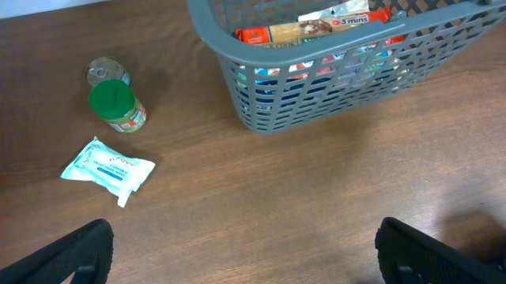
Operator: Current distance from fingertips to the green lid in cm? Answer in a sentence.
Robot: The gap between the jaw tips and the green lid is about 40.7 cm.
